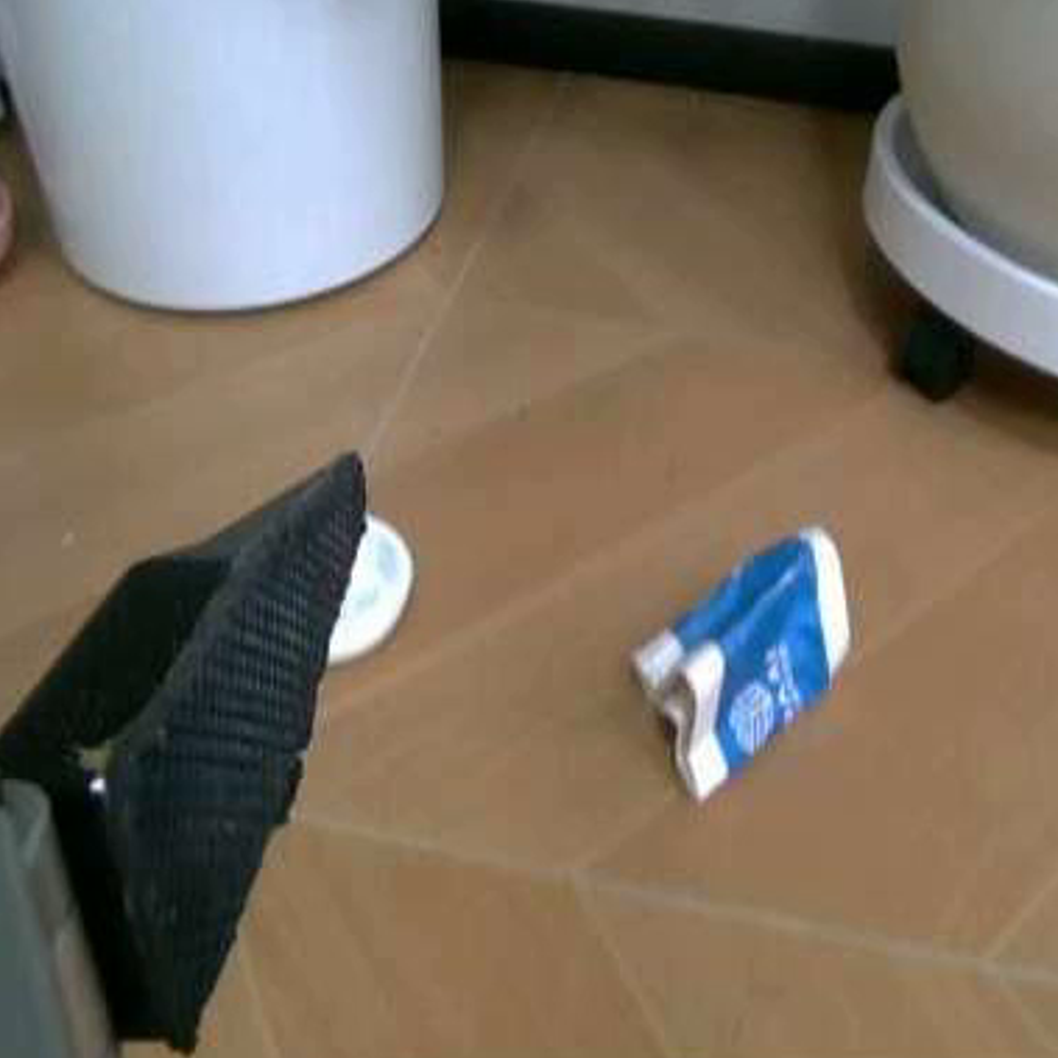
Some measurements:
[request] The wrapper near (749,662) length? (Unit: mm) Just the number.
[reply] 119
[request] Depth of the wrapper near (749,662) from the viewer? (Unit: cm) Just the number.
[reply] 47.7
